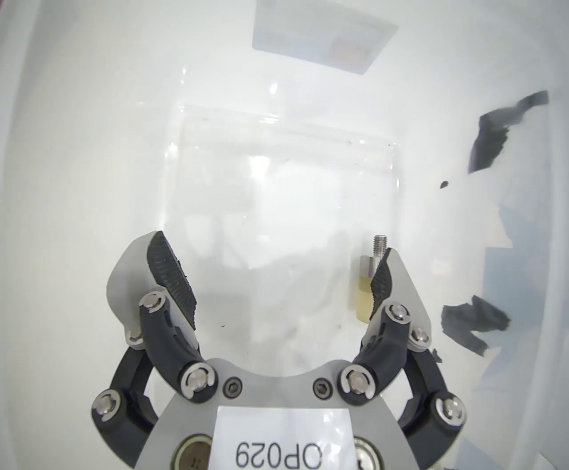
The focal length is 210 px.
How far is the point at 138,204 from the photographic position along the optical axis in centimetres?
23.3

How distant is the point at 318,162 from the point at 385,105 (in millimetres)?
128

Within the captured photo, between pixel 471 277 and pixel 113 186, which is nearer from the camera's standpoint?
pixel 113 186

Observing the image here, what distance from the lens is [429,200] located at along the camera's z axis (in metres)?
0.280

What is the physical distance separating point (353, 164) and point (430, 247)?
0.152 m

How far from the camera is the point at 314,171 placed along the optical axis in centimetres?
26.0

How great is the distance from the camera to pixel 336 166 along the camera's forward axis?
0.870 feet

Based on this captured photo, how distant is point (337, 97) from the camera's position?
269 mm

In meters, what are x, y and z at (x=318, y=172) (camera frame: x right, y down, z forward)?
(0.052, -0.080, 0.261)

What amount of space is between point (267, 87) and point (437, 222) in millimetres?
283

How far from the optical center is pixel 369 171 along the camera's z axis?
273 millimetres

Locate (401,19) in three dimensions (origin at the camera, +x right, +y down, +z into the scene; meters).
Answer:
(0.184, -0.320, 0.282)

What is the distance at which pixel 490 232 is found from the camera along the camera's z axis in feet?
0.964

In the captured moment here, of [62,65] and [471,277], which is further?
[471,277]

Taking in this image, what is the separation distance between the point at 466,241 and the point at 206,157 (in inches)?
14.34

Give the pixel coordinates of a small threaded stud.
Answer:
(370,285)

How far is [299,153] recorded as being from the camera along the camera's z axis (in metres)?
0.258
